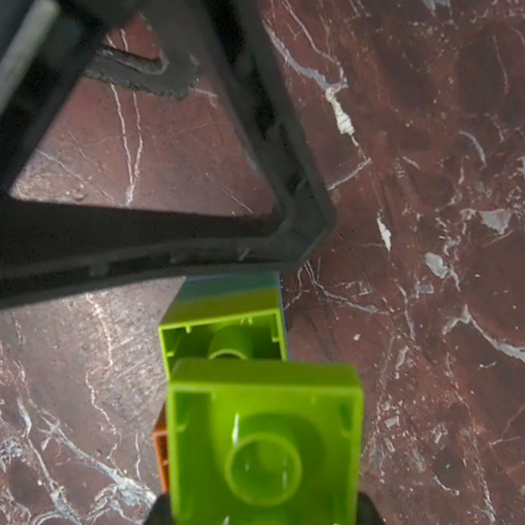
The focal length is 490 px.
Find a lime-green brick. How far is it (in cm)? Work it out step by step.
Position in the image: (263, 420)
Edge pixels: (175, 519), (354, 519)
Size in the image = 354 - 175 = 179 px
Physical size ~ 3.1 cm
Distance = focal length * physical size / size in the image = 490 * 3.1 / 179 = 8.5 cm
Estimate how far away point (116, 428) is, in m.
0.240
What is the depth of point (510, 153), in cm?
21.3
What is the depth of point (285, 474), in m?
0.082
